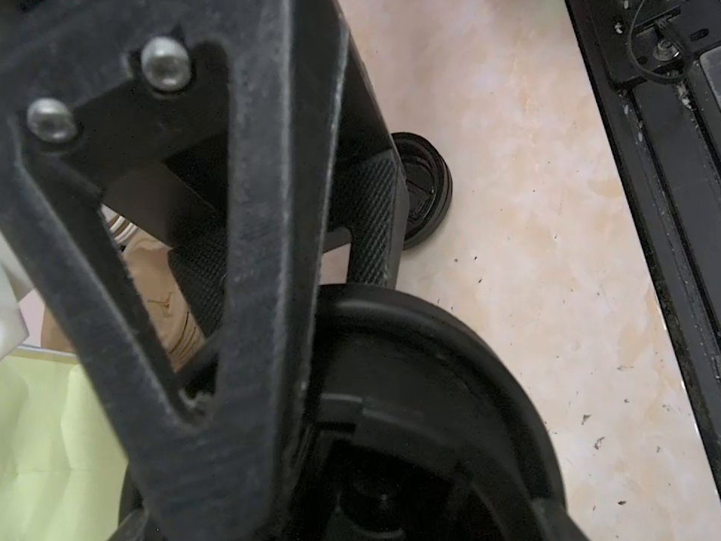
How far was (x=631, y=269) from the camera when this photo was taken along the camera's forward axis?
33.1 cm

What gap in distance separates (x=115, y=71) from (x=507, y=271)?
13.18 inches

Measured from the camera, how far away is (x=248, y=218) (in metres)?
0.07

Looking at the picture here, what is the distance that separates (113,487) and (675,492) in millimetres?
299

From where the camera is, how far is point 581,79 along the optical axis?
381 millimetres

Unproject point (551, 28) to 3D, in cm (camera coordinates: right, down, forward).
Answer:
(15.2, -18.1, 40.5)

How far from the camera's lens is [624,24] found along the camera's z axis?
36.0cm

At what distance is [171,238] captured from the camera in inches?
5.35

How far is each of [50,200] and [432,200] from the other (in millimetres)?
332

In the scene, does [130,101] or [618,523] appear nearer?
[130,101]

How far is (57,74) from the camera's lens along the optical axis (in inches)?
2.95

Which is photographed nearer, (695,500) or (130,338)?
(130,338)

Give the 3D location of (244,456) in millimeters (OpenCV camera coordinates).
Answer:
(-15, 22, 64)

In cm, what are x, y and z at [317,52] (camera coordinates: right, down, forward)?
(-0.6, -3.0, 7.2)

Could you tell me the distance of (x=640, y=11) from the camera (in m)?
0.35

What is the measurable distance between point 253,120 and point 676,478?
0.32 metres

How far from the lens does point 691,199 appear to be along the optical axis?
320 millimetres

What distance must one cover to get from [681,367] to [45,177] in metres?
0.34

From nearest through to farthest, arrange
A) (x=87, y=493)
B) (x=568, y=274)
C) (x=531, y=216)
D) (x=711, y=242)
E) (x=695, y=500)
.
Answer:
(x=87, y=493)
(x=695, y=500)
(x=711, y=242)
(x=568, y=274)
(x=531, y=216)

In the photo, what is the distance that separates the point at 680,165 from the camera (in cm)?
32.9

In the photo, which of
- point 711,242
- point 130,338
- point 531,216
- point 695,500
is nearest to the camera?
point 130,338

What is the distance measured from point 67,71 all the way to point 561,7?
42.3 cm

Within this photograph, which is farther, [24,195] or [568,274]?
[568,274]
